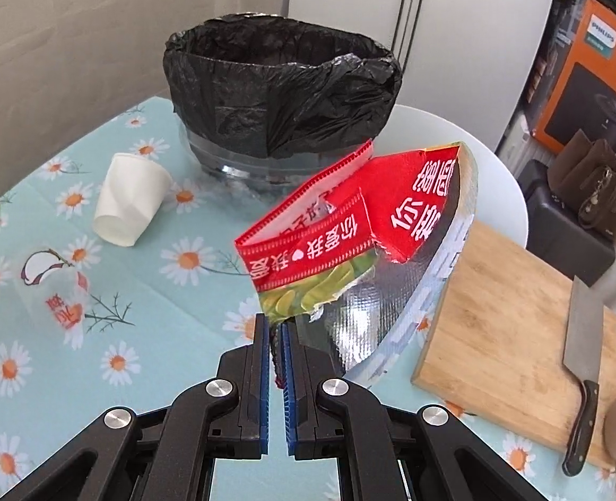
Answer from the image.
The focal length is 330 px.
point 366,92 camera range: 9 in
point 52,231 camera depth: 12 in
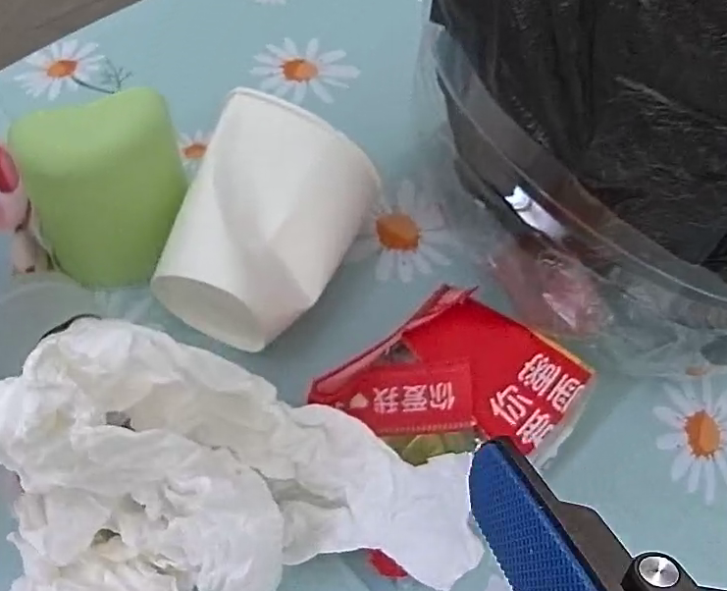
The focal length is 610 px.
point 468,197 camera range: 11 in
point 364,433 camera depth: 8 in
